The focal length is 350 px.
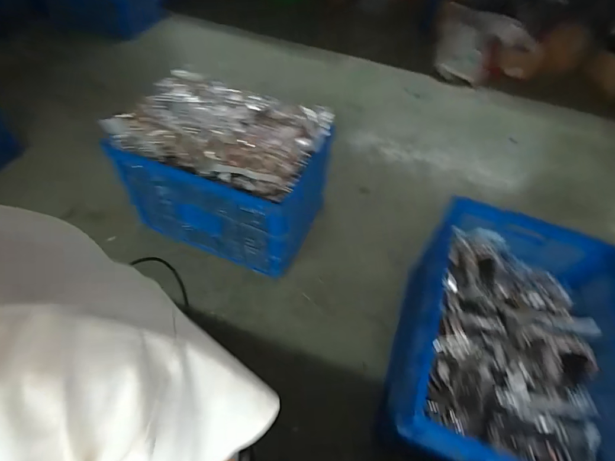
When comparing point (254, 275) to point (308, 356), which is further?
point (254, 275)

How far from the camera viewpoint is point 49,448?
154mm

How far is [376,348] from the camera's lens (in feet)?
4.503

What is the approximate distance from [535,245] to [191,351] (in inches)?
53.21

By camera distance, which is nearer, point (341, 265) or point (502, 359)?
point (502, 359)

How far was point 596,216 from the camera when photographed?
2.102m

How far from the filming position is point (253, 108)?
56.14 inches

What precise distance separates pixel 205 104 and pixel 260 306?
86.5 centimetres

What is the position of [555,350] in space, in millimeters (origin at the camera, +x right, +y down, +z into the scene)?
(760, 367, 1077)

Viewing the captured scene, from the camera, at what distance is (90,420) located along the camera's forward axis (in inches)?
6.02

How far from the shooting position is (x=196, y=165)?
128.1 cm

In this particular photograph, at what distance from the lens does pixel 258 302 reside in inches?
56.80

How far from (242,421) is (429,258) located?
1212mm

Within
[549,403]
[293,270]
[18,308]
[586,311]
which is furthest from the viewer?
[293,270]

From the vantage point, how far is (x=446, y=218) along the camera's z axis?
1.315 m

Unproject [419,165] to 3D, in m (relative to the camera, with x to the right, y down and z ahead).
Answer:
(0.750, -0.437, 2.340)

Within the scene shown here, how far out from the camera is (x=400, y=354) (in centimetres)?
120.4

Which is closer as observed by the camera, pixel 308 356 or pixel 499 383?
pixel 499 383

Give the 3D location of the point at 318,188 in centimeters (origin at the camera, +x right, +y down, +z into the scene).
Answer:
(4.8, -19.2, 159.1)

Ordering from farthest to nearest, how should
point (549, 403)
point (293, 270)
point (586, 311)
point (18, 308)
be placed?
1. point (293, 270)
2. point (586, 311)
3. point (549, 403)
4. point (18, 308)

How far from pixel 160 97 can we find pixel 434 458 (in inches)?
64.76

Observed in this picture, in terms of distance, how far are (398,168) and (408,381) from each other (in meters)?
1.585

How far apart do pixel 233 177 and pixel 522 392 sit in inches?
45.28
